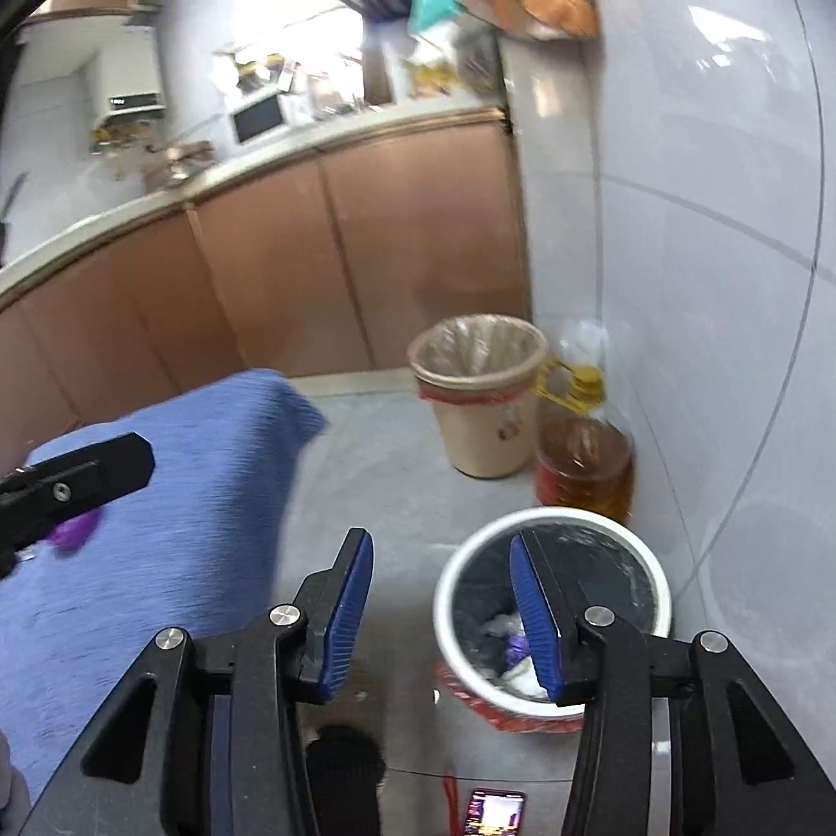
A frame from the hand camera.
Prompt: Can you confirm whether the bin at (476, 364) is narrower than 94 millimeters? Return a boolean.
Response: False

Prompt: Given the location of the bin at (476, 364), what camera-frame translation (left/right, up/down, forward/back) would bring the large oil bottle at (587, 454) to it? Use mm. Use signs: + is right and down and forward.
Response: -139, -191, +320

